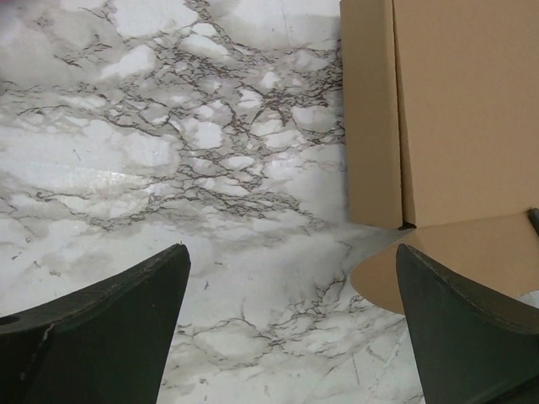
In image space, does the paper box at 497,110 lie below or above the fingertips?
Above
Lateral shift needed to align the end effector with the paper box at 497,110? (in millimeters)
Right 159 mm
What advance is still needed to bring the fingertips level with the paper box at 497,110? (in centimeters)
Around 16.2 cm
